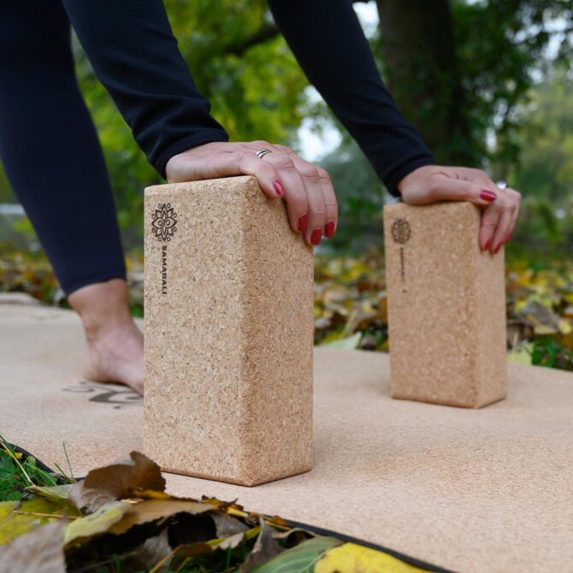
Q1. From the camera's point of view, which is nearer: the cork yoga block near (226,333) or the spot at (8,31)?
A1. cork yoga block near (226,333)

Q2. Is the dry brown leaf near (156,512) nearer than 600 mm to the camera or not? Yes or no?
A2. no

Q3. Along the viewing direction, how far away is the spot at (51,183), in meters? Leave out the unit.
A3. 1.250

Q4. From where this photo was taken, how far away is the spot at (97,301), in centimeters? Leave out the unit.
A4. 124.0

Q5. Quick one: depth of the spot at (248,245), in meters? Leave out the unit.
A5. 0.835

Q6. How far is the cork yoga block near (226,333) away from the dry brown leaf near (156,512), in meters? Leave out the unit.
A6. 0.157

